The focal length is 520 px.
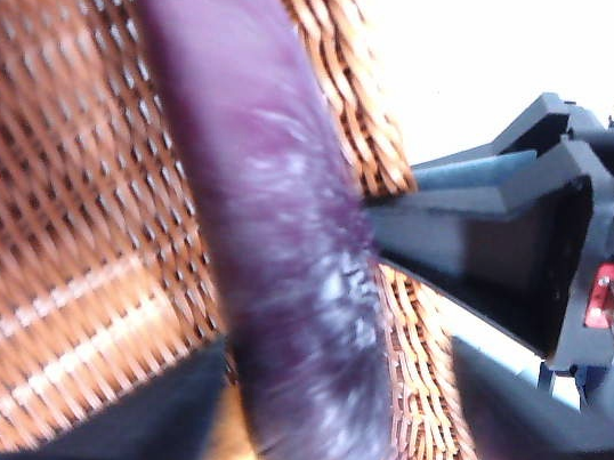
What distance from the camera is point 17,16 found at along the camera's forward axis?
0.168 metres

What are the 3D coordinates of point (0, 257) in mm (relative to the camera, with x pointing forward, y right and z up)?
(179, -101, -9)

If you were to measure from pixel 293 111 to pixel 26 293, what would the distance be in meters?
0.122

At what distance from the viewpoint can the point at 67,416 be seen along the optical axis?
19.2cm

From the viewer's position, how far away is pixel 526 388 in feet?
0.282

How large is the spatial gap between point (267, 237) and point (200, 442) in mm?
45

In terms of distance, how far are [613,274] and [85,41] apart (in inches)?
6.73

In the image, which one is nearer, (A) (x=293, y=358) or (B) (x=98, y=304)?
(A) (x=293, y=358)

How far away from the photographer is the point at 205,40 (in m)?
0.112

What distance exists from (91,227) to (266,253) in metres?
0.100

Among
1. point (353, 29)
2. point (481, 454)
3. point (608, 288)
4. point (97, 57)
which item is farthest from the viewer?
point (97, 57)

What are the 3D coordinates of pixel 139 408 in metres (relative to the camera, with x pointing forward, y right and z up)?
(0.085, -0.027, -0.029)

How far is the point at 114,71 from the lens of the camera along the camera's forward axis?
17.7cm

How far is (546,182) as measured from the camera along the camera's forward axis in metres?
0.133

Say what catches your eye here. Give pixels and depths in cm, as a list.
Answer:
- weave (184, 268): 19.8 cm

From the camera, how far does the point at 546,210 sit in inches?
5.26

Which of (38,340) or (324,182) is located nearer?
(324,182)

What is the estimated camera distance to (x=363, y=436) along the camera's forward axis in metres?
0.113
